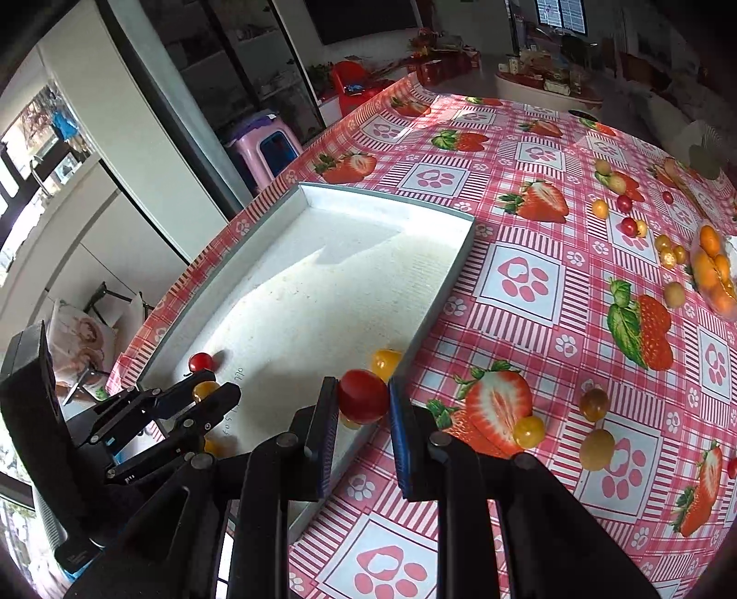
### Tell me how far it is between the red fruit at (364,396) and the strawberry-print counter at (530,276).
18.3 centimetres

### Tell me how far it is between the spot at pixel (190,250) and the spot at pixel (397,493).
135.2 centimetres

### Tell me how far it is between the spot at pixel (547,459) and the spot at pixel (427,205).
22.4 centimetres

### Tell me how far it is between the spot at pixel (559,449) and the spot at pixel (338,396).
15.2 centimetres

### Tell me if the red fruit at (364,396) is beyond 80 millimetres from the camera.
yes

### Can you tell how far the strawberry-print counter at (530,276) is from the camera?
20.7 centimetres

